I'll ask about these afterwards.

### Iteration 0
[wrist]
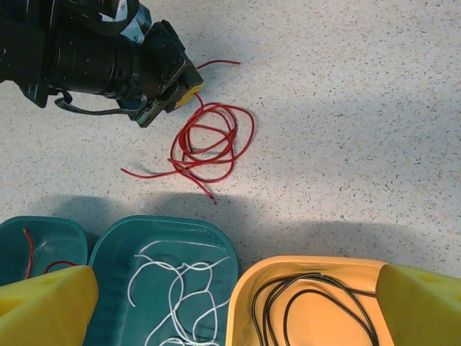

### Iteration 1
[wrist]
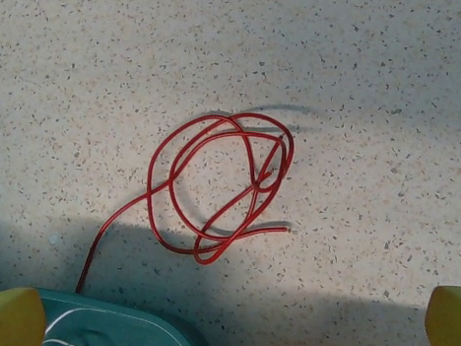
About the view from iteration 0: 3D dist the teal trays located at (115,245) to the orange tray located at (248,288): 16 cm
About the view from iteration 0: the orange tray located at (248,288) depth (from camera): 26 cm
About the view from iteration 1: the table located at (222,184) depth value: 29 cm
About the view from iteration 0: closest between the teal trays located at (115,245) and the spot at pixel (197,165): the teal trays located at (115,245)
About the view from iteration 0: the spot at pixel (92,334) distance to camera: 30 cm
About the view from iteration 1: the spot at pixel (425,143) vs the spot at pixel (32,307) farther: the spot at pixel (425,143)
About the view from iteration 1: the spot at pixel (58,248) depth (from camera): 31 cm
